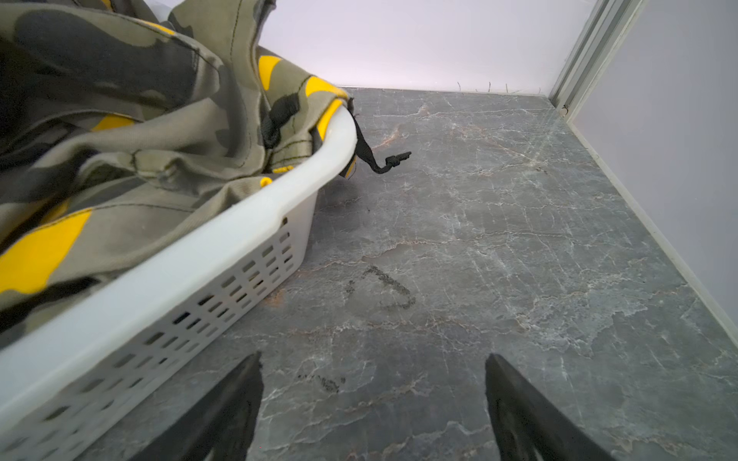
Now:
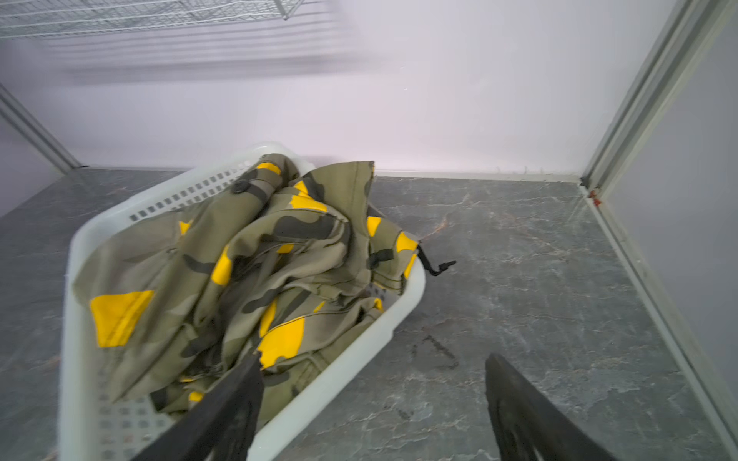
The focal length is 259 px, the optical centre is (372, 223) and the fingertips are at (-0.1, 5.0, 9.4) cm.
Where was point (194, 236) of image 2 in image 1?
out of view
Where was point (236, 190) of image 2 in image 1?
out of view
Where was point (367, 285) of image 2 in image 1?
[257, 170]
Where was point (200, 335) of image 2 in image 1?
out of view
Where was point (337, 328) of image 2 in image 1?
[170, 231]
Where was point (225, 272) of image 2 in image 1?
out of view
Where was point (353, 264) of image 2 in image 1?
[240, 146]
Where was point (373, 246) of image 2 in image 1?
[269, 102]
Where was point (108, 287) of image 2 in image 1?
out of view
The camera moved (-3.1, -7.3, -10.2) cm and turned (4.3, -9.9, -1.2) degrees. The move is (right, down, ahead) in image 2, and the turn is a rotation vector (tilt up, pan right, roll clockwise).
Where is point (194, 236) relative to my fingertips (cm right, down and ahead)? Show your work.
In image 1: out of view, so can't triangulate
Depth ≈ 22.2 cm
Right of the camera = (x − centre x) × depth ÷ focal length = (194 − 372) × 22.2 ÷ 259 = -15.3 cm
Down from the camera = (y − centre y) × depth ÷ focal length = (236 − 223) × 22.2 ÷ 259 = 1.1 cm
Offset = (right, down, depth) − fingertips = (-15.3, 1.1, 22.2) − (-0.1, 5.0, 9.4) = (-15.2, -3.9, 12.8) cm
Is that point where the fingertips would close? no
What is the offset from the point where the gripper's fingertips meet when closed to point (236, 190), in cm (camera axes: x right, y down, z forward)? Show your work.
In image 1: out of view, so can't triangulate
Depth ≈ 25.8 cm
Right of the camera ≈ -13.6 cm
Down from the camera ≈ -3.1 cm
Offset = (right, down, depth) − fingertips = (-13.6, -3.1, 25.8) − (-0.1, 5.0, 9.4) = (-13.5, -8.1, 16.4) cm
Is that point where the fingertips would close? no
